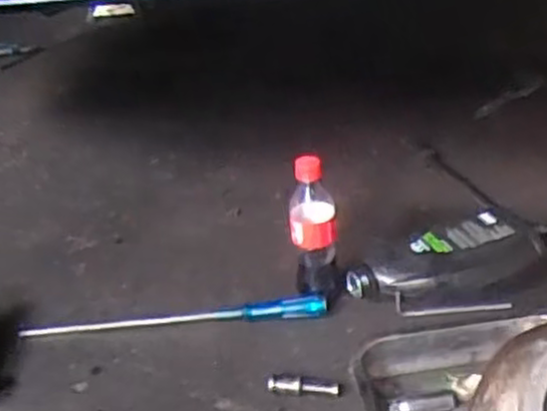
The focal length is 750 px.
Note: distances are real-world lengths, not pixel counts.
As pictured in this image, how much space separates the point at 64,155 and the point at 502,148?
79.6 cm

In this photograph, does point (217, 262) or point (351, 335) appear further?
point (217, 262)

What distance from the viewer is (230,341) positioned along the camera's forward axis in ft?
2.980

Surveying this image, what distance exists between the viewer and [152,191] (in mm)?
1267

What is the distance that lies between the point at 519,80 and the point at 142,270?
81.1cm

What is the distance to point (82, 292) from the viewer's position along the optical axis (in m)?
1.066

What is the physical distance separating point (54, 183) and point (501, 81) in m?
0.849

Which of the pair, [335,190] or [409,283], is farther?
[335,190]

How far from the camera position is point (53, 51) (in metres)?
1.894

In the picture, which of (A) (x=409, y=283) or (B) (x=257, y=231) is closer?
(A) (x=409, y=283)

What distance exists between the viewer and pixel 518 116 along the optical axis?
1341mm

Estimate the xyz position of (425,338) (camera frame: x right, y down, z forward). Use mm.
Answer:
(165, 144, 820)

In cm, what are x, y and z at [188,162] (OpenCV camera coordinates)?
(-15.1, -7.7, 134.6)

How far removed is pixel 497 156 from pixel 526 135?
3.96 inches

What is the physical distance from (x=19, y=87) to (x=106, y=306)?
3.110 feet

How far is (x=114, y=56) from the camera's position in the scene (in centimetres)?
190.2

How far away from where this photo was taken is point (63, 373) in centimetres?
90.2

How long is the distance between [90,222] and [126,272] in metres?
0.165

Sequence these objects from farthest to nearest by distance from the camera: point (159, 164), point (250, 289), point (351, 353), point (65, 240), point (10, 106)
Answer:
point (10, 106) → point (159, 164) → point (65, 240) → point (250, 289) → point (351, 353)

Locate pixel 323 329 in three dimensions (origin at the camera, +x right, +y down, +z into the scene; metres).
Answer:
(0.060, 0.150, 0.914)

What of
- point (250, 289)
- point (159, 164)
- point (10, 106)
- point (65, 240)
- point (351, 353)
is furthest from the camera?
point (10, 106)

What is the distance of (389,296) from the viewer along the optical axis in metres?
0.920

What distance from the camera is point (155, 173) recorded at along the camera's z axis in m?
1.314
